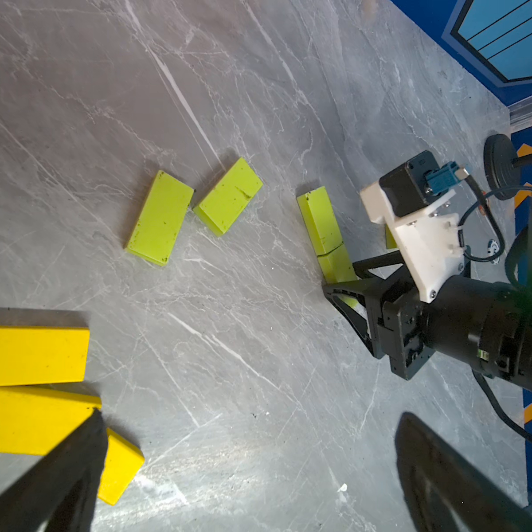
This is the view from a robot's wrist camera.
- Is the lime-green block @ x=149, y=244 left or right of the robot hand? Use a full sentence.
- With respect to the fingers, the lime-green block @ x=149, y=244 is located on the left.
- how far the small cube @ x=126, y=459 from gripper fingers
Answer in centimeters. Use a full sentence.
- The small cube @ x=126, y=459 is located 14.5 cm from the end effector's fingertips.
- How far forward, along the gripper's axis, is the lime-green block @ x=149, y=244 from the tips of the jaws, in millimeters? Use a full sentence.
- For the fingertips to be even with the lime-green block @ x=149, y=244, the arm must advance 131 mm.
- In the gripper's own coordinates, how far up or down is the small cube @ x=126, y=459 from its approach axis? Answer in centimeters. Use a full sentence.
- The up/down move of the end effector in its own frame that lines it up with the small cube @ x=126, y=459 is 10.5 cm down.
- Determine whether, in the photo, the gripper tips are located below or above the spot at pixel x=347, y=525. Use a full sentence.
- The gripper tips appear above the spot at pixel x=347, y=525 in the photo.
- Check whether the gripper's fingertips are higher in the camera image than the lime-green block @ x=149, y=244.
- No.
